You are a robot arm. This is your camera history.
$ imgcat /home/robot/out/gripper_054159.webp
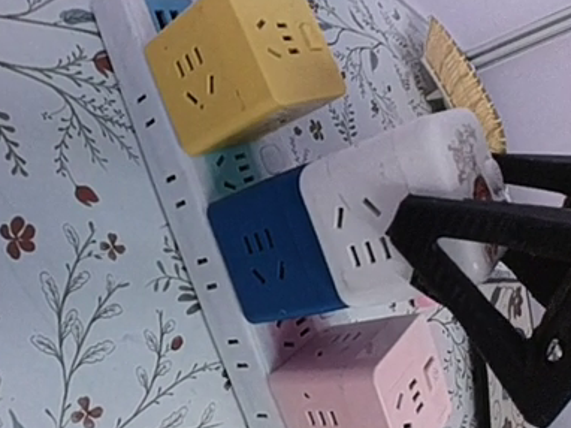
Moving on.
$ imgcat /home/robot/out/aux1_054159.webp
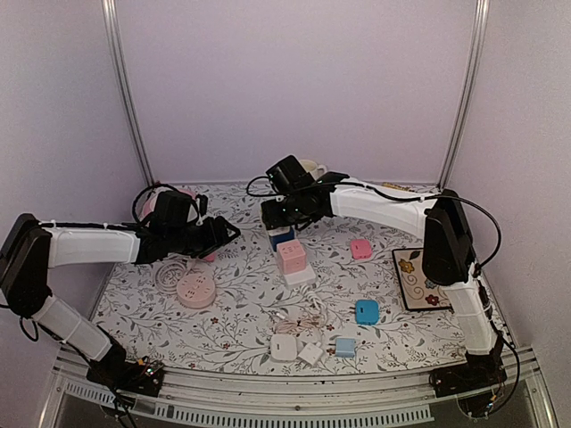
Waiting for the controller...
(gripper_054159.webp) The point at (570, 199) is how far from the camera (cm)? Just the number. 19.0
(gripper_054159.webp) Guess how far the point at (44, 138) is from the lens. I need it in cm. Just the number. 20.6
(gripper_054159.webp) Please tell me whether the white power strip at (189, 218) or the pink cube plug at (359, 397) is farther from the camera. white power strip
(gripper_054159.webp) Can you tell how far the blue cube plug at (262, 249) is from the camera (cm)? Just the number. 21.1
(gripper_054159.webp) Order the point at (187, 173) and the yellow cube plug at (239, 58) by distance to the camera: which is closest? yellow cube plug at (239, 58)
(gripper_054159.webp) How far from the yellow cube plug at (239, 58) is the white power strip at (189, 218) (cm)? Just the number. 8.0
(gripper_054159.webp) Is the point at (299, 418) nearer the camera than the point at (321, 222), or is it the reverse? point at (321, 222)
